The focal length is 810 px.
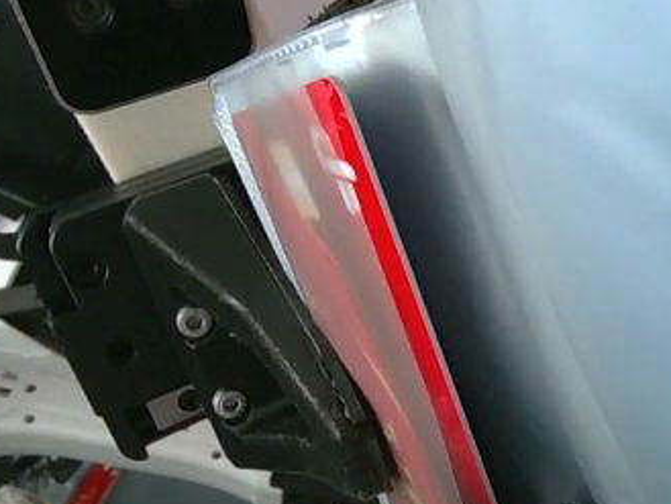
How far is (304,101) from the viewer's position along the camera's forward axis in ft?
0.29

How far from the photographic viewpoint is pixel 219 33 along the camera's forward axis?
0.17 meters

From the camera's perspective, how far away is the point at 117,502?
0.86 m

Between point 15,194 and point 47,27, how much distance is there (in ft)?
0.32

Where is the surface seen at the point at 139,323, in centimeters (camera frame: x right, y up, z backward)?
(-4.3, -1.6, -18.8)

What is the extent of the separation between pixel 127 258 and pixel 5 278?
19.3 centimetres

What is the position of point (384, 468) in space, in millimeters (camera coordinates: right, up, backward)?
(7, -32, -120)

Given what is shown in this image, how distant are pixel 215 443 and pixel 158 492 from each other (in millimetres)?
380

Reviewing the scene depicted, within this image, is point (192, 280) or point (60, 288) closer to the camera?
point (192, 280)

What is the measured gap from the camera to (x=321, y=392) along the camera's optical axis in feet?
0.41

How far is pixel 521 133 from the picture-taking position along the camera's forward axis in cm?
7.6

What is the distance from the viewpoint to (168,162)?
0.19 meters

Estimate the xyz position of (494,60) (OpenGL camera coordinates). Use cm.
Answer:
(1.5, 1.8, -7.5)

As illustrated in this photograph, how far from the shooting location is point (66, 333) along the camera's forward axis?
18.3 cm

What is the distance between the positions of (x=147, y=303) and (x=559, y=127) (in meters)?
0.13

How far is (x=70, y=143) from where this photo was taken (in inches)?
9.45

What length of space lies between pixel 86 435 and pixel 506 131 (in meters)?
0.44

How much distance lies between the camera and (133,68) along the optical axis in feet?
0.56

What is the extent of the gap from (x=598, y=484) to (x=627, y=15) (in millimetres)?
54
